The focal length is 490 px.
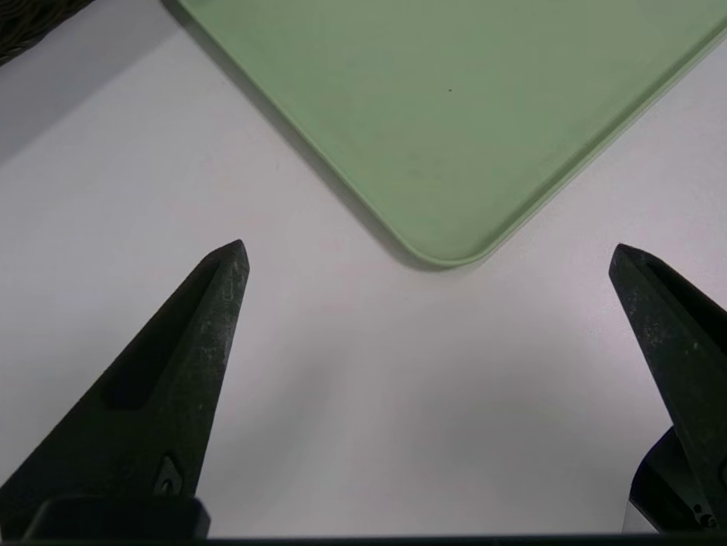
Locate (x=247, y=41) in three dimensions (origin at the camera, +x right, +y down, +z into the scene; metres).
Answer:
(-0.070, -0.141, 0.302)

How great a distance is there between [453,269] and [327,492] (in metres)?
0.139

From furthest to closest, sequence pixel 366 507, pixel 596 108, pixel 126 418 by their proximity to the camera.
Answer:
1. pixel 596 108
2. pixel 366 507
3. pixel 126 418

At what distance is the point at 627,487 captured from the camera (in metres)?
0.258

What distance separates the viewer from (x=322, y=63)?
29.9cm

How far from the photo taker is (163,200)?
288mm

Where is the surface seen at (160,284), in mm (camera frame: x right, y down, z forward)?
(-113, 7, 280)

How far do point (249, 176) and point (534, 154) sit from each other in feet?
0.554

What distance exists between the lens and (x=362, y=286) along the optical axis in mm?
278

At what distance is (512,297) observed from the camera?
275mm

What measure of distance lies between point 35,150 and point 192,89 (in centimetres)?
9.6

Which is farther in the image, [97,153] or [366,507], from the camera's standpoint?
[97,153]

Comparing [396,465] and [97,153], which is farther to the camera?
[97,153]

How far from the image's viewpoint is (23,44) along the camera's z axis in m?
0.299

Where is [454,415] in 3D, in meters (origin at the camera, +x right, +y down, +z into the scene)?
(0.051, 0.078, 0.265)

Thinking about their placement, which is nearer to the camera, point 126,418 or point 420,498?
point 126,418

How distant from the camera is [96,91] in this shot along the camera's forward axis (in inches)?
11.78

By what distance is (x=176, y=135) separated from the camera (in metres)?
0.294

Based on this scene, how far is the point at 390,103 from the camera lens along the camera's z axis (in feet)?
0.964

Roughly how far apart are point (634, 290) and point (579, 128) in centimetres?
21.3

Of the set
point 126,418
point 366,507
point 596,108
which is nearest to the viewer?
point 126,418

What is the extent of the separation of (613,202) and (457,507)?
0.197 m

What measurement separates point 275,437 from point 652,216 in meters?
0.253
